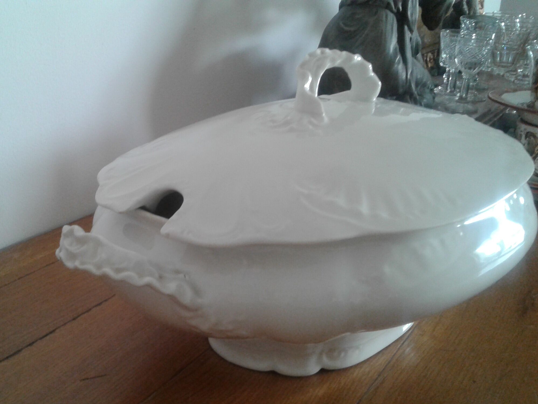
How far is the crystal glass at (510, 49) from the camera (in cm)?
119.5
